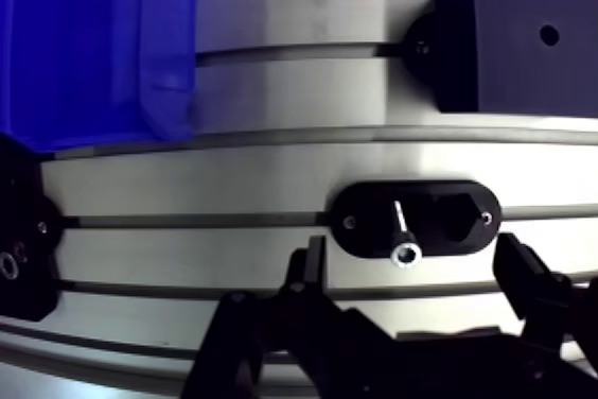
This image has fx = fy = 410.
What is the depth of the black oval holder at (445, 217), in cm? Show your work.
True size ≈ 10.7 cm
Opposite edges: (326, 219), (502, 219)
Size in pixels = 502 - 326 = 176 px
Depth = focal length · true size / size in pixels = 410 · 10.7 / 176 = 24.9 cm
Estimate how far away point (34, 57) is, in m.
0.177
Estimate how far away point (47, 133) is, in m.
0.195
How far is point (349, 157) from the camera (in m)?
0.239
